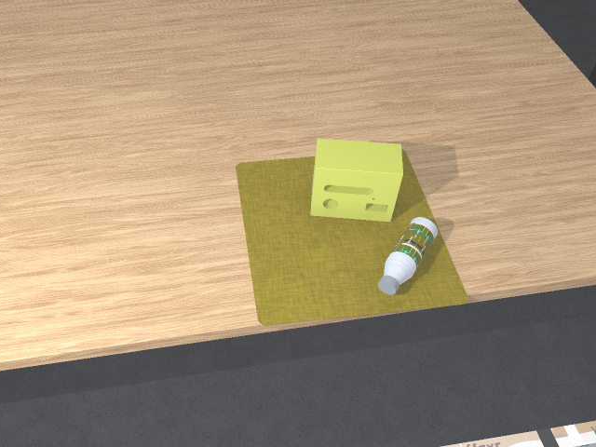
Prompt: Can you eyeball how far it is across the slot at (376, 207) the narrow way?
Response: 0.019 m.

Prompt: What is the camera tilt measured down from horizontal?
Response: 49°.

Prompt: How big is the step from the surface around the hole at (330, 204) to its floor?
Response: 0.010 m.

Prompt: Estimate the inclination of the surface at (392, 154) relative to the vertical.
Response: 90°.

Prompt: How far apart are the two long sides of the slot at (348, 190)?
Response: 0.017 m.

